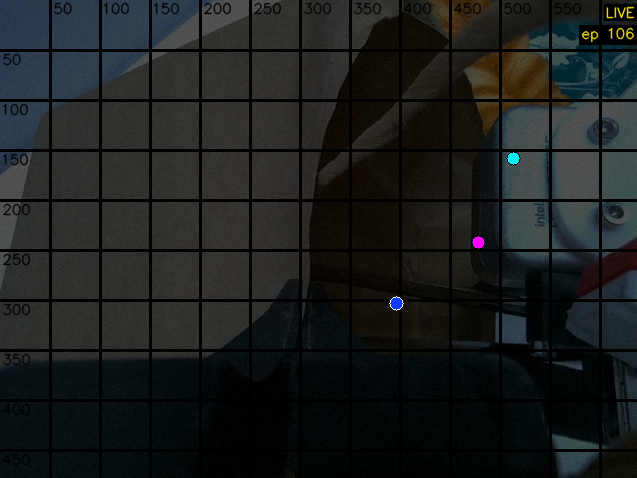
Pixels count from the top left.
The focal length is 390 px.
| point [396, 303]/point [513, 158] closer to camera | Point [513, 158] |
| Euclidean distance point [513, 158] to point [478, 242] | 0.8 inches |
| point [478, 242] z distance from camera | 3.7 inches |
